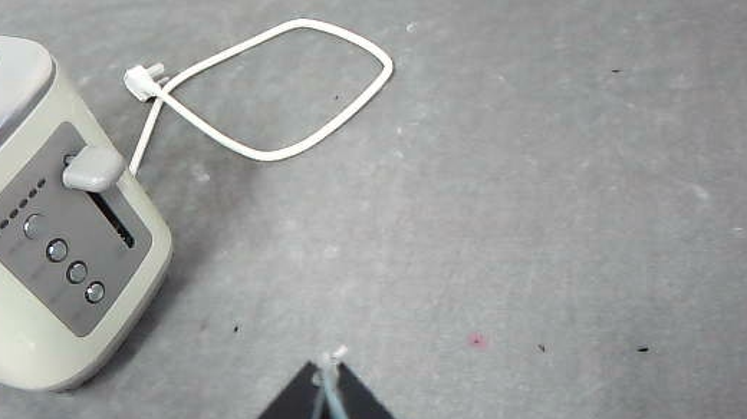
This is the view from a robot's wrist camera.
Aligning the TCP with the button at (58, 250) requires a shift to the left.
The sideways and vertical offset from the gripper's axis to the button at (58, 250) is 157 millimetres to the left and 62 millimetres down.
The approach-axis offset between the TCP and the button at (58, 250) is 229 millimetres.
